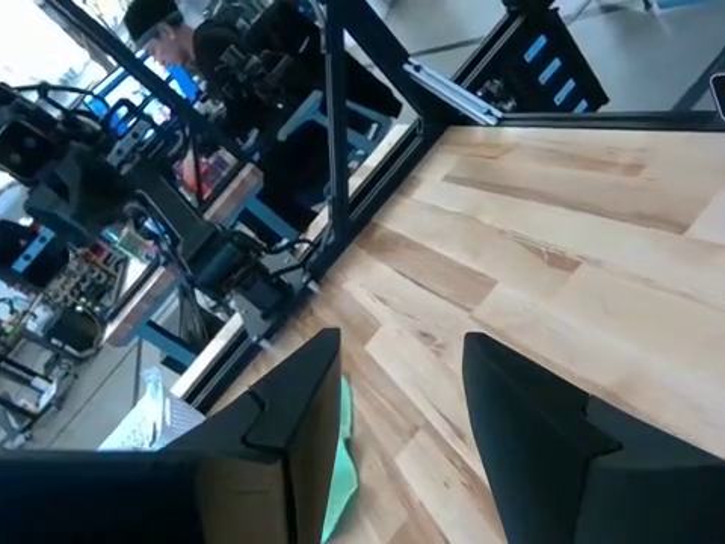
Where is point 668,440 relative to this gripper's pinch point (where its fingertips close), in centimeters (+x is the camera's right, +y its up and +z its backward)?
(2.9, -0.2, 4.8)

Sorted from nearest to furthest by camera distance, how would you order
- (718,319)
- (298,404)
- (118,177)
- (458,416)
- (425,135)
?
(298,404) < (718,319) < (458,416) < (118,177) < (425,135)

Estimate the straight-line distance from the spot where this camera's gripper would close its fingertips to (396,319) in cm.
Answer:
41.4

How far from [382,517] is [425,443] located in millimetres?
64

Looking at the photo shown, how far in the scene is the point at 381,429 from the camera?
0.44 meters

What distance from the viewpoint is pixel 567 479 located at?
0.06 metres

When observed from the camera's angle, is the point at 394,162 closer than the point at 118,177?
No

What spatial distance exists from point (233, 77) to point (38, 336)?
476.1 centimetres

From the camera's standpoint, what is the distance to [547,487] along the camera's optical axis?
69 millimetres

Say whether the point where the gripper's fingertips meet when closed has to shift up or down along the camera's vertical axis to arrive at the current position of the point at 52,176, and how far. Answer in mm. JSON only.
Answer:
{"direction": "up", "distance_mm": 101}

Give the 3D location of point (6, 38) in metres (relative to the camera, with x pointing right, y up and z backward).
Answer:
(-3.144, 2.062, -4.282)

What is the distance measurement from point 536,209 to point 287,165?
1.41 m

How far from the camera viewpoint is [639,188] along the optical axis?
1.298 feet

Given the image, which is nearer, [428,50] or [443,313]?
[443,313]

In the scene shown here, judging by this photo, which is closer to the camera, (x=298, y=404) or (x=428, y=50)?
(x=298, y=404)

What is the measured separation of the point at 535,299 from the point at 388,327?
0.17m

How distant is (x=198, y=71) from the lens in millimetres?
1767

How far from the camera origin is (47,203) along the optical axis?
0.40 meters

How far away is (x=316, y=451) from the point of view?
74 mm

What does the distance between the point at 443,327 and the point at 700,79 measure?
5.766ft

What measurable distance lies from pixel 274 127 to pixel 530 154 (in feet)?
4.56

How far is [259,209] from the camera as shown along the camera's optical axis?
5.467ft

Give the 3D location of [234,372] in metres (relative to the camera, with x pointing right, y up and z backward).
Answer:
(-0.185, -0.146, -0.707)

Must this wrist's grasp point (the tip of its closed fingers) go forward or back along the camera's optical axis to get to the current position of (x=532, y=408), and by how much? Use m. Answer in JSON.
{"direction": "back", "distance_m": 0.037}

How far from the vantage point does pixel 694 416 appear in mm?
267

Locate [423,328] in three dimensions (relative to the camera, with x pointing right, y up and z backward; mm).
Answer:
(60, -56, -480)

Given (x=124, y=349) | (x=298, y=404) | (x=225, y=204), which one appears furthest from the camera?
(x=124, y=349)
